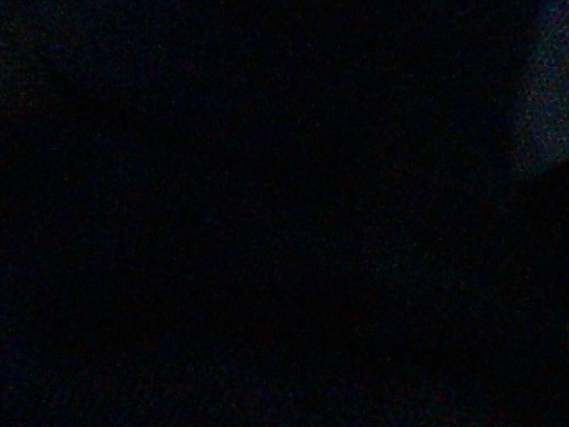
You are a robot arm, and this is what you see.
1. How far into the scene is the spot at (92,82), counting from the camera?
76 millimeters
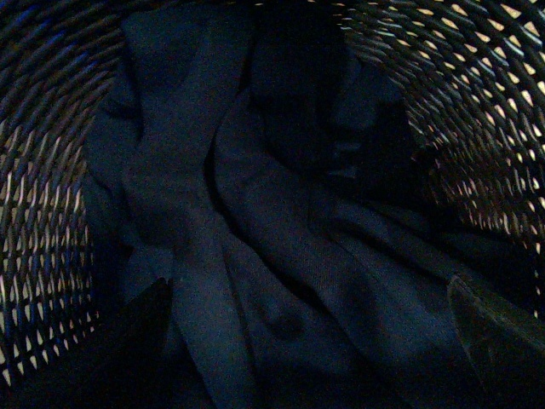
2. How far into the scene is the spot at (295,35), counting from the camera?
181 millimeters
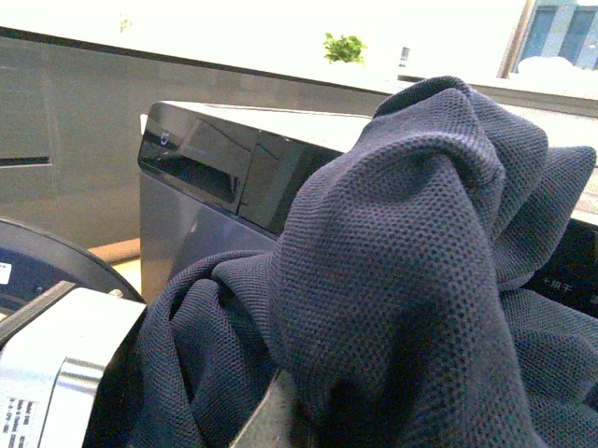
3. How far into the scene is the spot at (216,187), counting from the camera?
378 millimeters
